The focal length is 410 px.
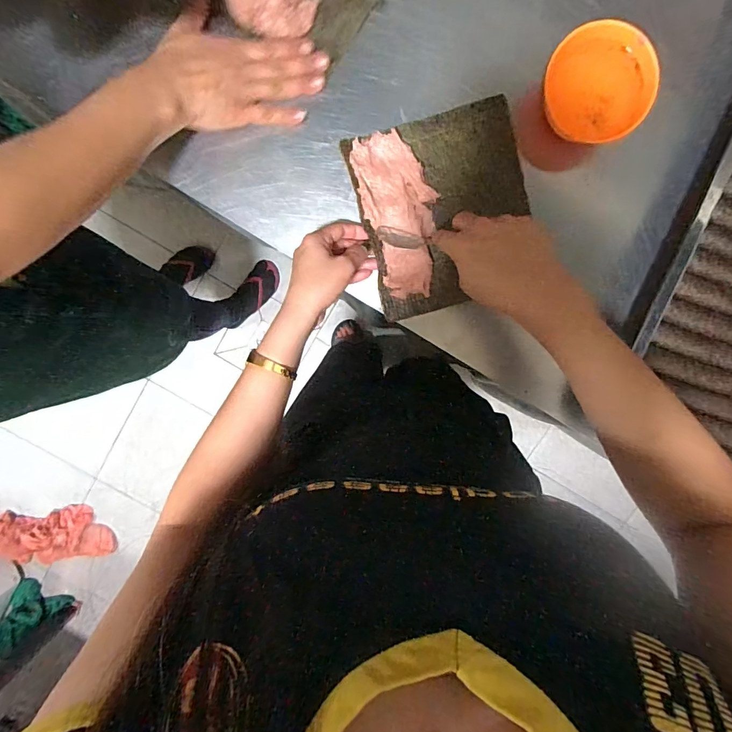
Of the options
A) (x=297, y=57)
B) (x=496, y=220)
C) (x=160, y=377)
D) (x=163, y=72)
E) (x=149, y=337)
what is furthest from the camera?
(x=160, y=377)

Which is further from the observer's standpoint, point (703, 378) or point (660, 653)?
point (703, 378)

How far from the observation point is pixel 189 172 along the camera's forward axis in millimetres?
454

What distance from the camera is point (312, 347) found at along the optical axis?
1.32m

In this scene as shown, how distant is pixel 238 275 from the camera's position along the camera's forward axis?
135.4 cm

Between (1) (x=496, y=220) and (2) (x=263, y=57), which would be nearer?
(1) (x=496, y=220)

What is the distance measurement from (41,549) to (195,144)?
150.4 cm

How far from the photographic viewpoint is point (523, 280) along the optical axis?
1.111ft

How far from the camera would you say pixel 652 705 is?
150 mm

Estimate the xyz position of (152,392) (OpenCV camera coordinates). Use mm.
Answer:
(-688, 86, 1327)

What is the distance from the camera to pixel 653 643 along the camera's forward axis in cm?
16.7

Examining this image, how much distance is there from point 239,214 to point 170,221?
1014 millimetres

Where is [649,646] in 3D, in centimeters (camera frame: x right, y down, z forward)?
(11.4, 11.3, 16.6)

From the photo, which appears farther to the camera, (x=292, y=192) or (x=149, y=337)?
(x=149, y=337)

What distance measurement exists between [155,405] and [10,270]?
3.673 ft

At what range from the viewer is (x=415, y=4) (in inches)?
17.13

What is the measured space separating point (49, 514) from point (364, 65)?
1.63m

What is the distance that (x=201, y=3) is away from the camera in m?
0.42

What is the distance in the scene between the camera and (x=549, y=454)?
129.5 cm

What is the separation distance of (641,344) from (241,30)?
52.7 centimetres

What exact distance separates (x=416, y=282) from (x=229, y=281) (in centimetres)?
103.5

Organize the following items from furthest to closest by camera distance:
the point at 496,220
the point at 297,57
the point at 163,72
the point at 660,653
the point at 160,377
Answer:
the point at 160,377 → the point at 297,57 → the point at 163,72 → the point at 496,220 → the point at 660,653

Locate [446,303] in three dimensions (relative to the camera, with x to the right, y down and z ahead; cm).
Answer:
(9.2, -7.2, 47.4)
